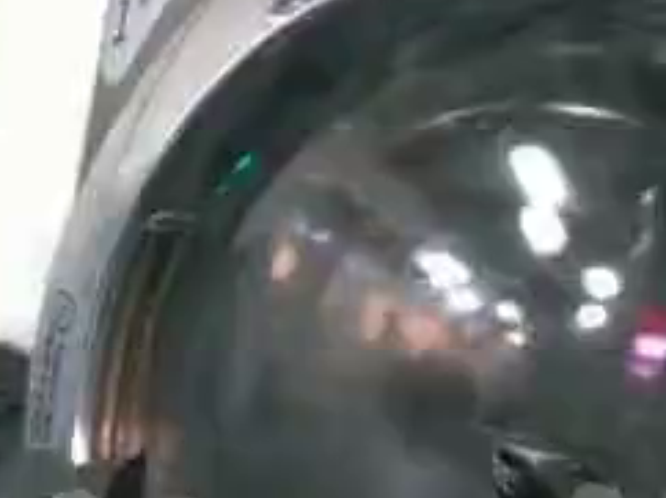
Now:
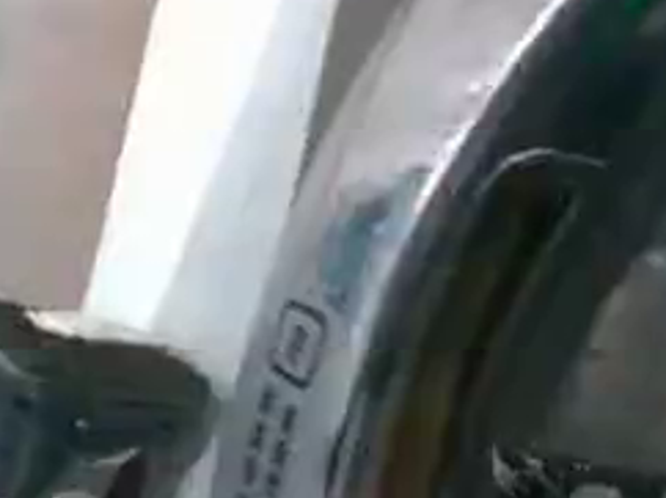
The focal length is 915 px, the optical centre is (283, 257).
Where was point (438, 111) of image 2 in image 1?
[113, 197]
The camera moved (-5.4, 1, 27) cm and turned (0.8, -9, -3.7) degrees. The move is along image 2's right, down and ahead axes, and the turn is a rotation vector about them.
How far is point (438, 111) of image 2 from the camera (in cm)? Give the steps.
Same point in image 1: (113, 197)
Lens distortion: small
Corrected for the turn = (113, 197) rotated by (-0.8, 9, 3.7) degrees = (262, 205)
Parallax in x = 262 - 438 = -176 px
Pixels from centre = 262 - 283 = -21 px
Depth = (focal length · move right - pixels from centre · move ahead) / parallax = (915 · (-5.4) - (-21) · 27) / (-176) = (-4941 - (-567)) / (-176) = -4374 / (-176) = 24.9 cm
